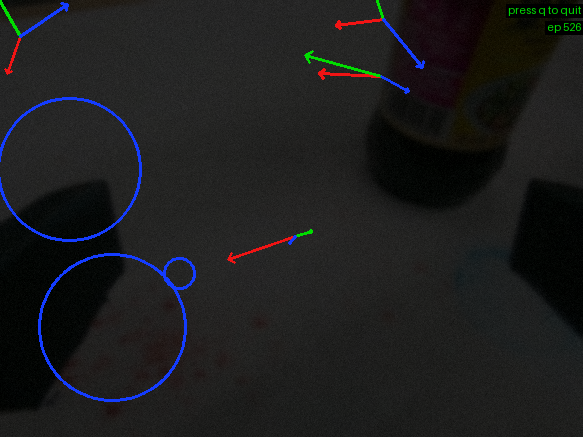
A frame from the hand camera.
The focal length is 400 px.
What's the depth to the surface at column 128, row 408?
That's 11.5 centimetres.
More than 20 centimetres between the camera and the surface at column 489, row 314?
Nope.
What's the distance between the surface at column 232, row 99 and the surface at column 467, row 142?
Close to 14.7 centimetres.
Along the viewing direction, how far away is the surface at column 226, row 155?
Its depth is about 20.6 centimetres.
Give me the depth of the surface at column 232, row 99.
About 24.9 centimetres.
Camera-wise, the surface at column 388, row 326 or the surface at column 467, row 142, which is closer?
the surface at column 388, row 326
